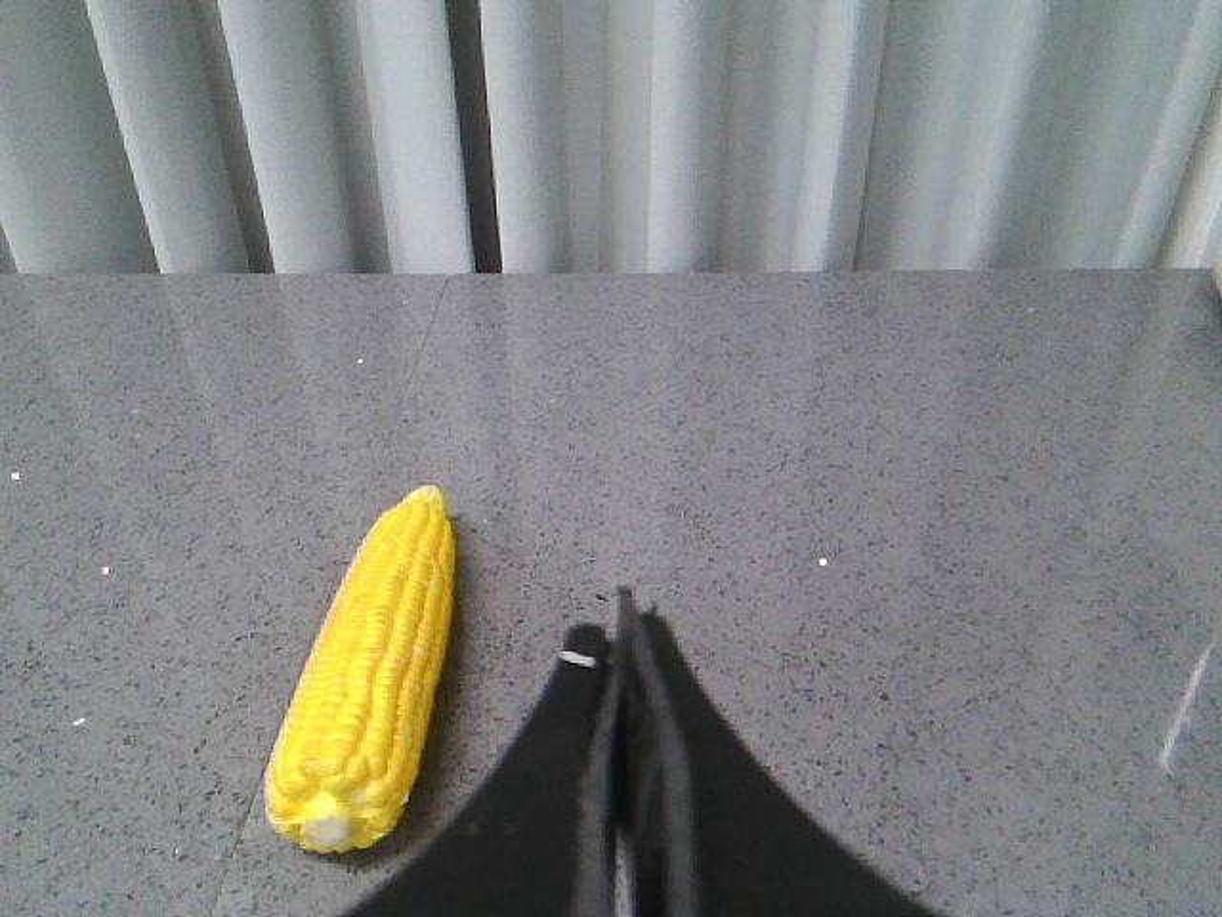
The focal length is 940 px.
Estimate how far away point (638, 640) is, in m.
0.106
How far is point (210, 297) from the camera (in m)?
0.692
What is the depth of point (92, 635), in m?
0.408
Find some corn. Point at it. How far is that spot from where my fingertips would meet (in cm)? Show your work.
Where the fingertips would meet: at (629, 694), depth ~ 11.7 cm
Corn: at (346, 755), depth ~ 29.9 cm
Ahead = object depth - fingertip depth = 29.9 - 11.7 = 18.2 cm
Right of the fingertips ~ -8.5 cm
Down from the fingertips ~ 6.9 cm
Straight-line distance = sqrt(ahead**2 + right**2 + down**2) = sqrt(18.2**2 + (-8.5)**2 + 6.9**2) = 21.2 cm
